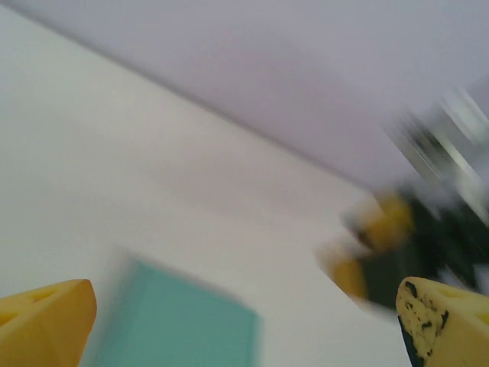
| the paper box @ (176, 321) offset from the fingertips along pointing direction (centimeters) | 14.9 |
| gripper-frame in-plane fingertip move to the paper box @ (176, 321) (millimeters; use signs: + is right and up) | -74, -198 |
